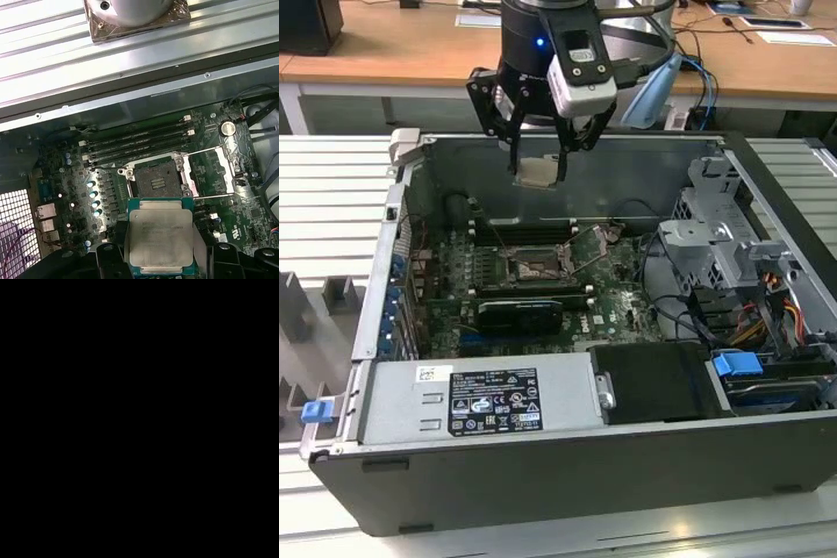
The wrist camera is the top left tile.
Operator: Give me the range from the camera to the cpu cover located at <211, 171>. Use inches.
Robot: Around 12.6 inches
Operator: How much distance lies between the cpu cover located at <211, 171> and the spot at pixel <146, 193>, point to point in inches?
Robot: Around 3.8 inches
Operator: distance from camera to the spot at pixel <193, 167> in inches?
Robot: Around 12.6 inches
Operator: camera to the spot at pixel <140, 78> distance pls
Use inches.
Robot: Around 7.2 inches
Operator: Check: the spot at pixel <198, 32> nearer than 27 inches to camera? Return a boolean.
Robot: True
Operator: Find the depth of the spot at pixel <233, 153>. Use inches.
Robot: Around 12.6 inches
